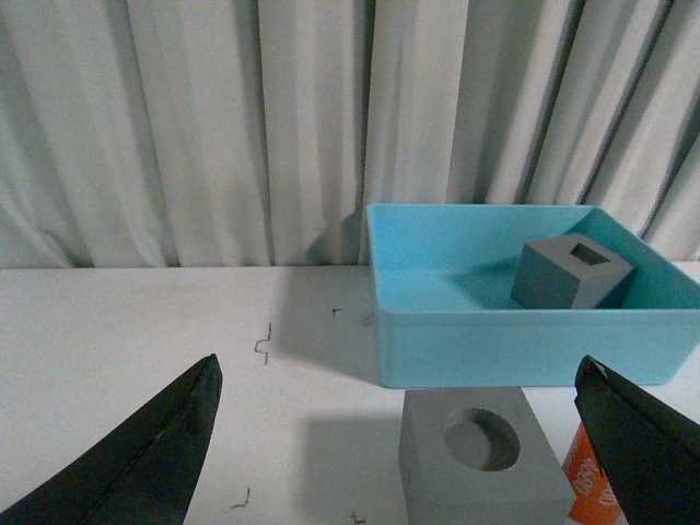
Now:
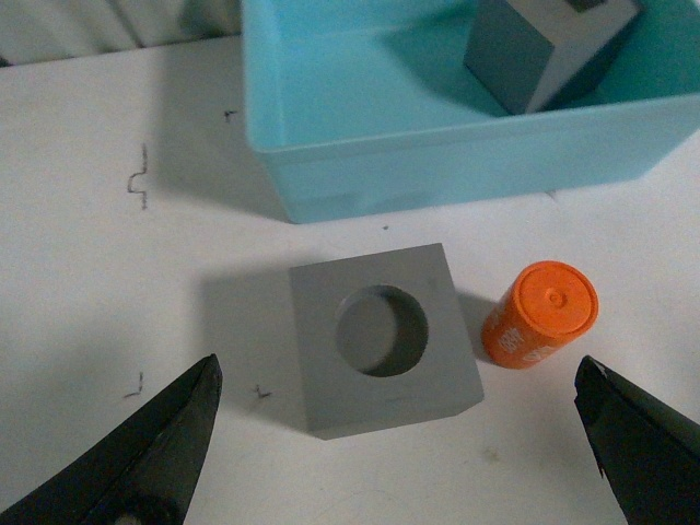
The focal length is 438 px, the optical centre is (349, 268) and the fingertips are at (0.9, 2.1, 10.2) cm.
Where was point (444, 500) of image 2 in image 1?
out of view
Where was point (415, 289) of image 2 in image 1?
[504, 413]
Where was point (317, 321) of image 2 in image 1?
[430, 427]
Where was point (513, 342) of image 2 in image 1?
[588, 478]
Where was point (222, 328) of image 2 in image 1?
[324, 459]
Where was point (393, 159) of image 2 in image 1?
[475, 332]
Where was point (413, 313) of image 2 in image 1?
[503, 436]
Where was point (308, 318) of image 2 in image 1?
[422, 424]
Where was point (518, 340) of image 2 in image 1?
[593, 473]
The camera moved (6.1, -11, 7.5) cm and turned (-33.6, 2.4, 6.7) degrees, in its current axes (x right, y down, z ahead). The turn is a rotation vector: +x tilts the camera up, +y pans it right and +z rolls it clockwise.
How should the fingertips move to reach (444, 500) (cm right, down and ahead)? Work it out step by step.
In image 1: out of view, so can't triangulate
Depth by eye: about 26.5 cm
Right of the camera: about 5.8 cm
Down from the camera: about 14.2 cm
From the fingertips = (right, down, depth) - fingertips = (5.8, 14.2, 26.5) - (0.9, 2.1, 10.2) = (4.9, 12.1, 16.3) cm
Between the fingers? no
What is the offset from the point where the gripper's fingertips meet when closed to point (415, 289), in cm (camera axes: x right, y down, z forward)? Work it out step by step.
In image 1: (504, 413)
Lens distortion: small
Corrected for the turn = (504, 413) rotated by (33.6, -2.4, -6.7) degrees = (483, 131)
Parallax in y = 131 - 289 = -158 px
Pixels from centre = 131 - 268 = -137 px
Depth = (focal length * move down - pixels from centre * move ahead) / parallax = (438 * (-11) - (-137) * 7.5) / (-158) = (-4818 - (-1027.5)) / (-158) = -3790.5 / (-158) = 24.0 cm
Right of the camera = (x - centre x) * depth / focal length = (415 - 349) * 24.0 / 438 = 3.6 cm
Down from the camera = (y - centre y) * depth / focal length = (289 - 268) * 24.0 / 438 = 1.2 cm
From the fingertips = (right, down, depth) - fingertips = (3.6, 1.2, 24.0) - (0.9, 2.1, 10.2) = (2.7, -0.9, 13.8) cm
Between the fingers? no
